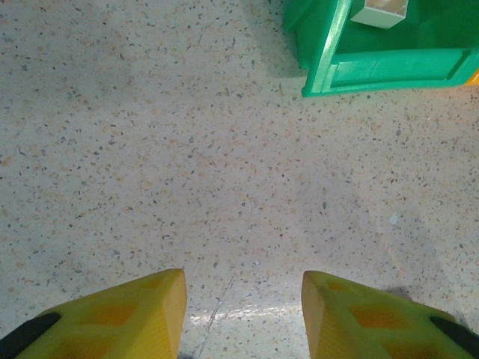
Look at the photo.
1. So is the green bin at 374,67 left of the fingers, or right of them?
Right
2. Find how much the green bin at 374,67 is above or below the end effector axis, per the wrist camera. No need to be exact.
5cm up
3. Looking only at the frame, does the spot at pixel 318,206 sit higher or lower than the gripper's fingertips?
Higher
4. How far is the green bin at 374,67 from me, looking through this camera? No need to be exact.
Roughly 18cm
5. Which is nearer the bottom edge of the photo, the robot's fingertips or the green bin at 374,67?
The robot's fingertips
